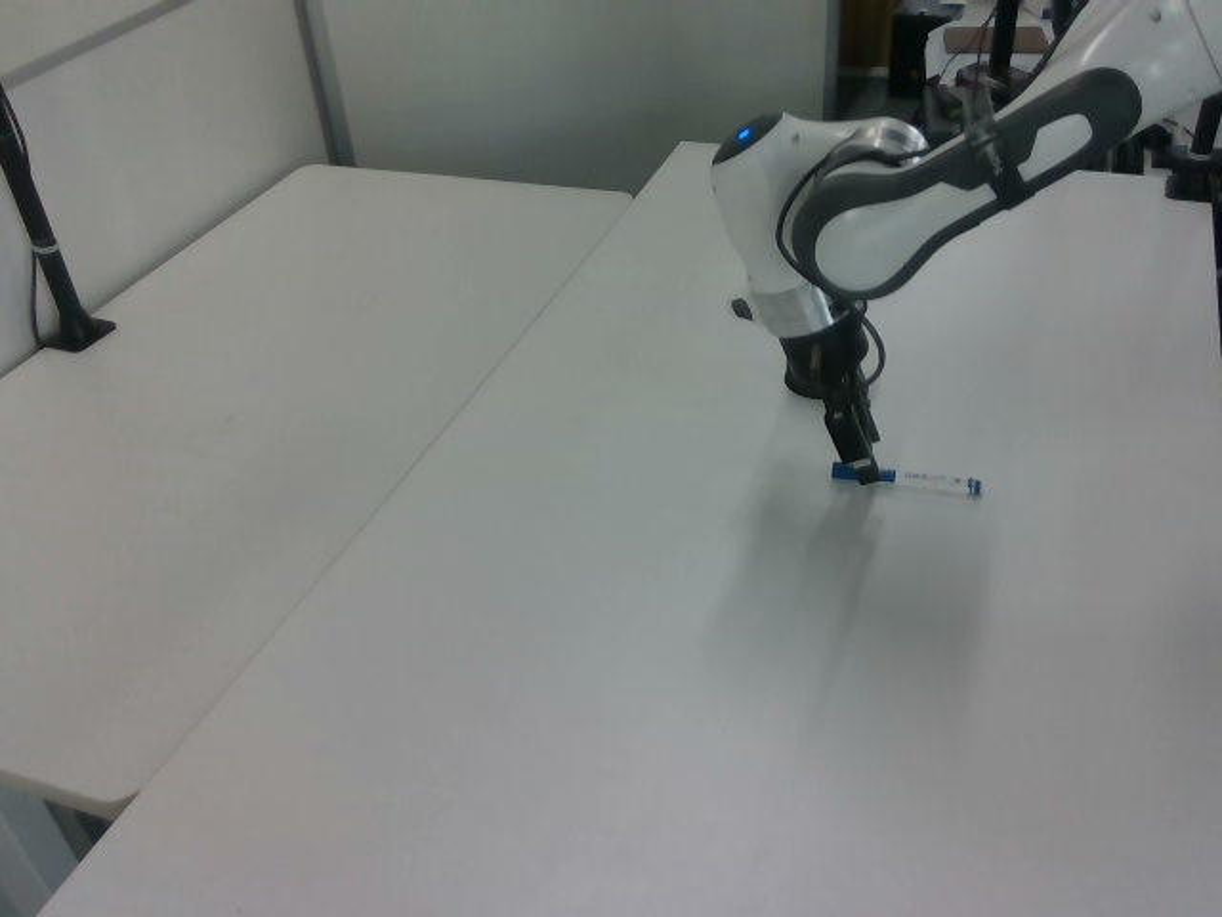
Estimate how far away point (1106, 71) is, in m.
0.802
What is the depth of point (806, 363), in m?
1.060
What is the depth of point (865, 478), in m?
1.110
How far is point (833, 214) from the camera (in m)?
0.874
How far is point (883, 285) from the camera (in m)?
0.898
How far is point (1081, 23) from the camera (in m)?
0.832
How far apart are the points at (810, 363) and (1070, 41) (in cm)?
34.3
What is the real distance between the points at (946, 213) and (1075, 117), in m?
0.106
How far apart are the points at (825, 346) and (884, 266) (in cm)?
16.9
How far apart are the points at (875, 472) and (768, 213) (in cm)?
28.6
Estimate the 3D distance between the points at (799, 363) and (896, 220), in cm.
22.6
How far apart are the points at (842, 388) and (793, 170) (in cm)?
21.0
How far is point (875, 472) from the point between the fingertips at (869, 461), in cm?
4.0
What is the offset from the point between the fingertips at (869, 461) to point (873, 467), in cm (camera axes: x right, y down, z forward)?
-0.6, 0.5, -4.2
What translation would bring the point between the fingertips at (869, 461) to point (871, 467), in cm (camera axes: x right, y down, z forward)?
-0.8, 0.5, -4.6
